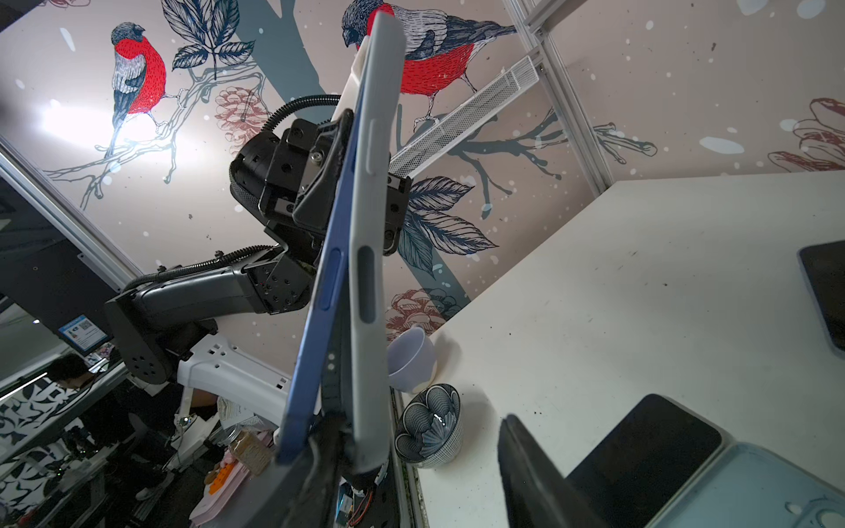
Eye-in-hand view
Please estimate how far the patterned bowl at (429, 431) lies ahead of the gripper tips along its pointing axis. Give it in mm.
That'd be 236 mm.

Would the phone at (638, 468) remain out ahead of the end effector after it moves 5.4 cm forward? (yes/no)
Yes

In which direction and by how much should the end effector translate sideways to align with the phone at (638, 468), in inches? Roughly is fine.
8 in right or so.

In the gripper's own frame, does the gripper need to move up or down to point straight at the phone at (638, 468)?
To aim directly at the phone at (638, 468), the end effector must shift, in its own frame, down.

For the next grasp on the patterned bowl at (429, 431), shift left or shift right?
Right.

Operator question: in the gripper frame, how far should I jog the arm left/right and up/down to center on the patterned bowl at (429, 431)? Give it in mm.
Move the gripper 17 mm right and 343 mm down.

